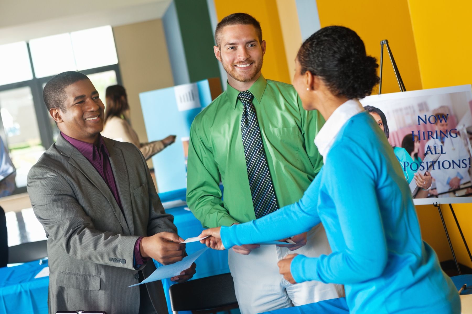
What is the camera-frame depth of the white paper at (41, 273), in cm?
257.2
